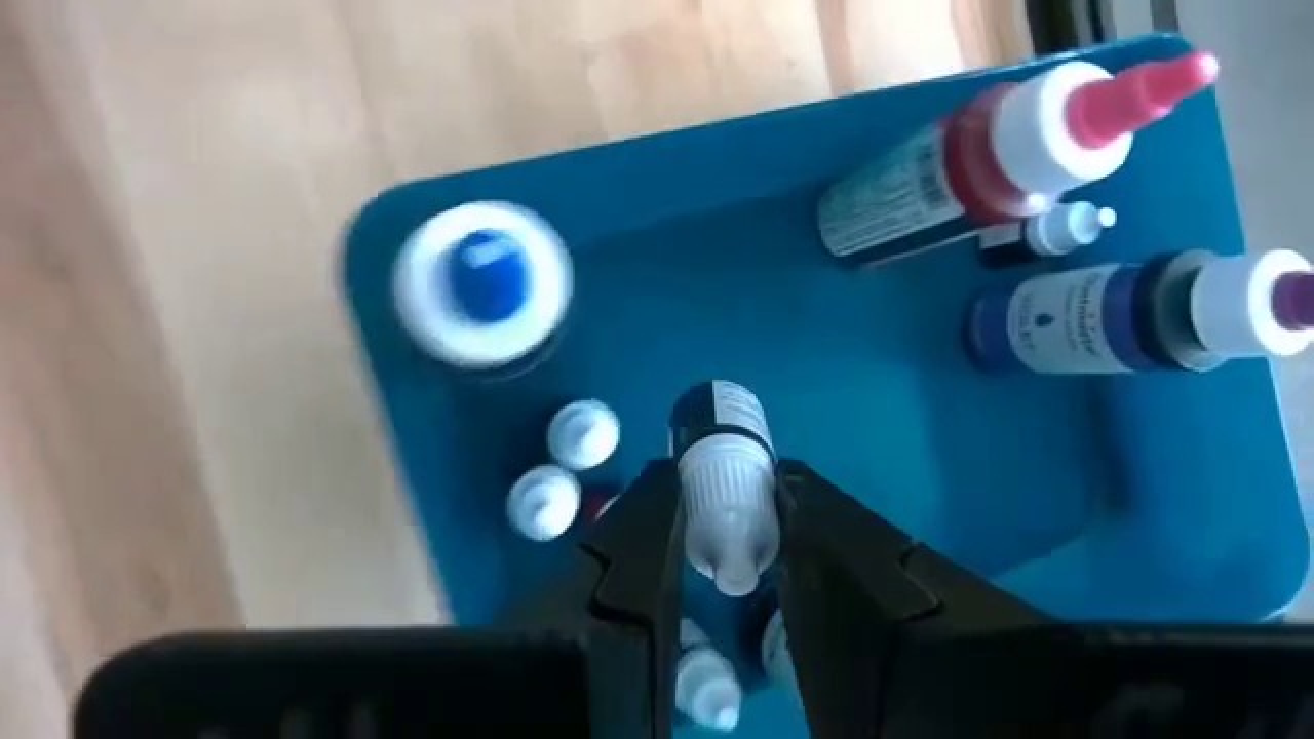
The white cap at [586, 423] is roughly 2 centimeters across.
The segment joining the blue bin at [1097, 485] and the white cap at [586, 423] has a length of 23 centimeters.
